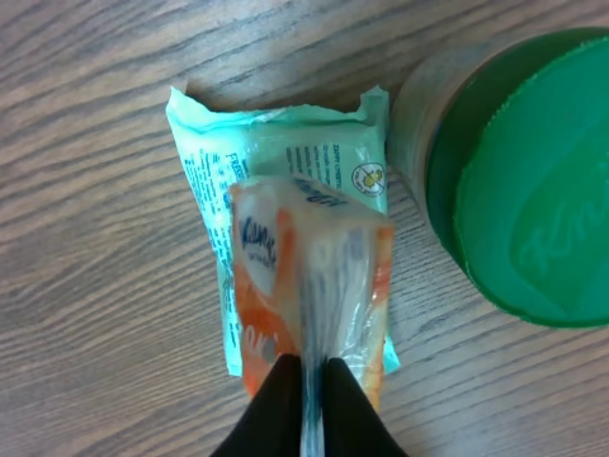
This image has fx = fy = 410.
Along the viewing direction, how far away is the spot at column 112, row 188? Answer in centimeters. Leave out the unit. 17.3
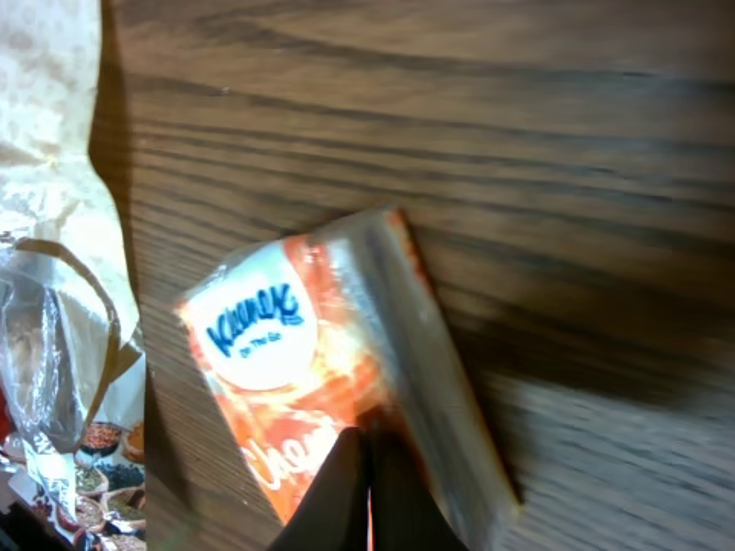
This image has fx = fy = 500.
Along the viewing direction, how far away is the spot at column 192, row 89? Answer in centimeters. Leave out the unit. 12.0
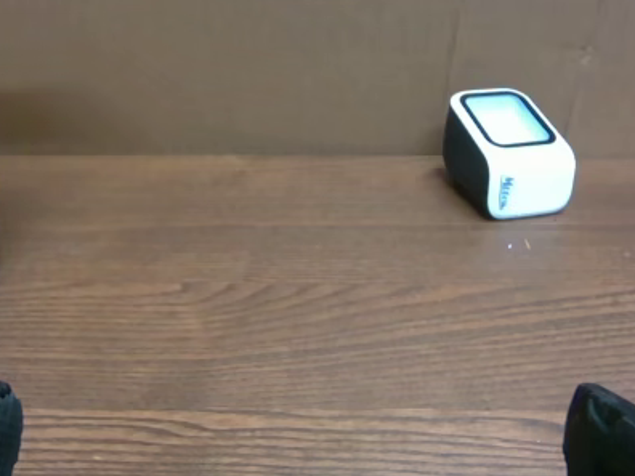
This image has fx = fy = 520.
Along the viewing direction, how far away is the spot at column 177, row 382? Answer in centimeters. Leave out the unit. 31.3
